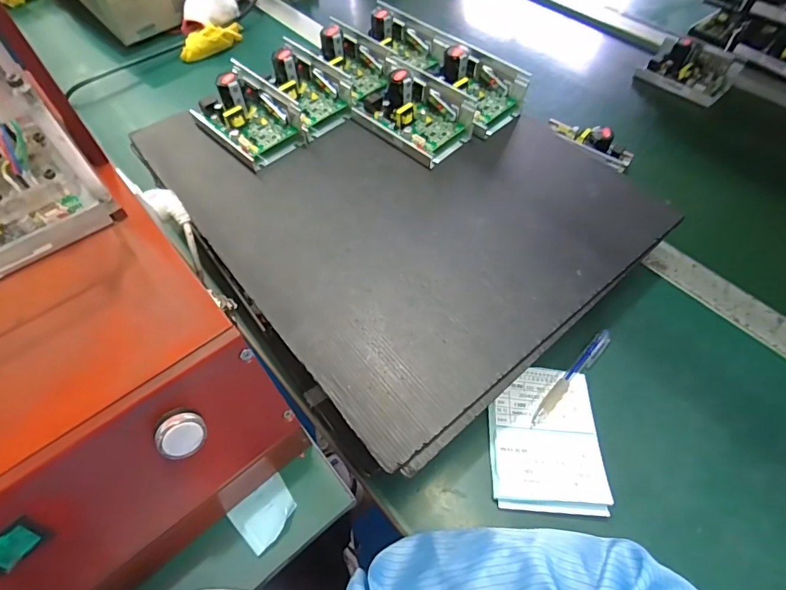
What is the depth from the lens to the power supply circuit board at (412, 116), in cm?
50.6
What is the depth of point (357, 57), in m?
0.522
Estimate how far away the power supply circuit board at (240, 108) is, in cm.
50.0
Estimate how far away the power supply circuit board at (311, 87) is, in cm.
52.8
